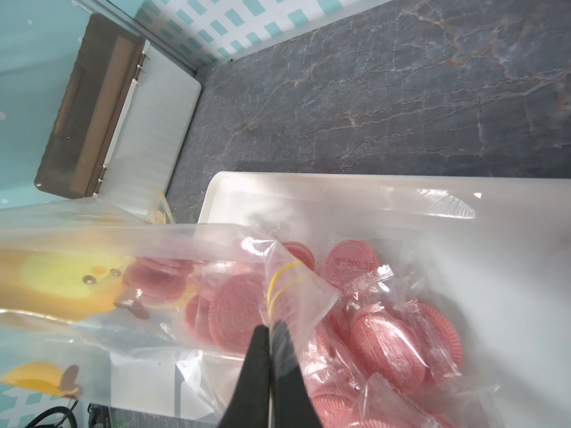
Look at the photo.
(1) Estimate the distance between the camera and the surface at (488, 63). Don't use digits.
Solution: One hundred eighty millimetres
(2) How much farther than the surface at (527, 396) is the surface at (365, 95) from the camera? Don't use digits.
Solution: One hundred ten millimetres
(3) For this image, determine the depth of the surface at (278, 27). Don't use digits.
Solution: Four hundred eight millimetres
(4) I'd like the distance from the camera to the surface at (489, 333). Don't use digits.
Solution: One hundred forty-seven millimetres
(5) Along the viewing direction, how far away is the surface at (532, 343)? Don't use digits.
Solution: One hundred thirty-six millimetres
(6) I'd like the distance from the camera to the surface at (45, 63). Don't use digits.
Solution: Four hundred sixty-seven millimetres
